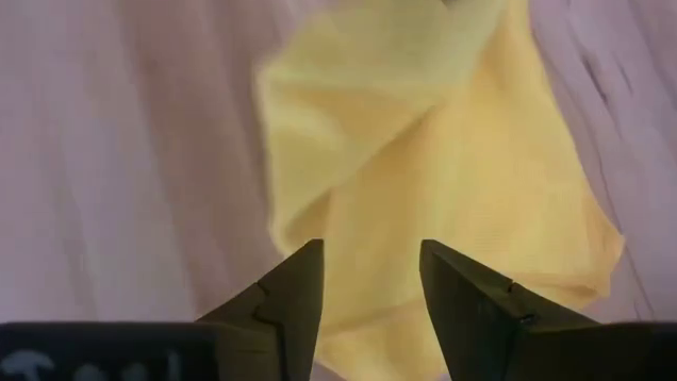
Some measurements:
Estimate the distance between the camera and point (629, 43). Roughly is fine.
0.22 m
Please tell me the depth of point (611, 285) as seen from the camera. Roughly is fine.
0.19 m
Need depth of point (317, 302) from the camera. Roughly is fine.
0.09 m
